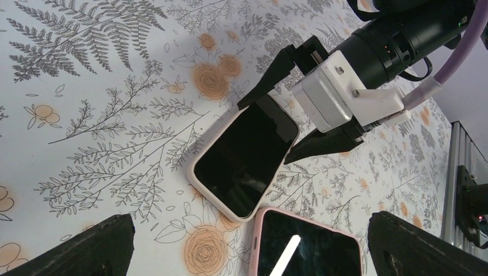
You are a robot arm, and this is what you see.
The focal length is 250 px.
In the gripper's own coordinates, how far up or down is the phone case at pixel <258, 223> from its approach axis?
Down: 4.1 inches.
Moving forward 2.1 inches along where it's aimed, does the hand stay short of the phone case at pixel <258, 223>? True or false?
True.
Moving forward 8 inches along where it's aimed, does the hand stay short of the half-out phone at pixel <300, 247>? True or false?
False.
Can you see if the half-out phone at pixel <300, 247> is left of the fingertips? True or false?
False.
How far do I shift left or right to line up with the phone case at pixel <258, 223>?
Right: 0.4 inches.
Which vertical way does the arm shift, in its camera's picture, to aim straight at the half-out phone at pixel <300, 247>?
Down.
